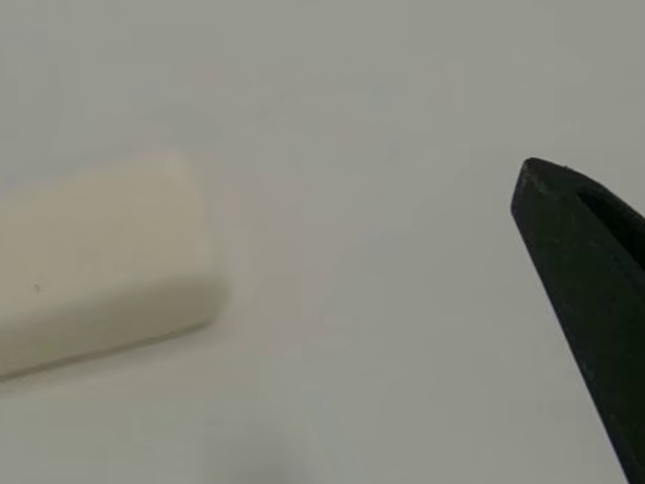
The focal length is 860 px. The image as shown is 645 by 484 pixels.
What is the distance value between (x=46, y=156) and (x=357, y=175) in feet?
0.395

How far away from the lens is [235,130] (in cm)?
31.9

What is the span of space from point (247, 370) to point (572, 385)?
0.272 feet

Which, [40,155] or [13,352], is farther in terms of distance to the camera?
[40,155]

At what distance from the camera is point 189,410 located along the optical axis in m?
0.235

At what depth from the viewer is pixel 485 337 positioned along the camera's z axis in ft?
0.807

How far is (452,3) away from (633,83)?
8.2cm

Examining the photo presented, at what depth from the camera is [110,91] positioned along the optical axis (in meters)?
0.346

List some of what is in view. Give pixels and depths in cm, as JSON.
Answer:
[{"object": "cream soap bar", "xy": [78, 267], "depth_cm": 23.9}]

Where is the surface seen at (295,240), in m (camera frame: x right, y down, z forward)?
(-0.010, -0.001, 0.277)

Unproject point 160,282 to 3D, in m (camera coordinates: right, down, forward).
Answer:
(-0.046, 0.011, 0.238)

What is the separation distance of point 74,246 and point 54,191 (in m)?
0.027

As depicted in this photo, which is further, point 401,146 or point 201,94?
point 201,94

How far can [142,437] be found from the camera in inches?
9.09

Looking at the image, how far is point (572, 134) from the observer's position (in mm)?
299

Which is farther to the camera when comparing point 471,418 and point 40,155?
point 40,155

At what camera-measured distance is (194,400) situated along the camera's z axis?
0.238 metres

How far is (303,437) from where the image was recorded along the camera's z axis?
228 mm
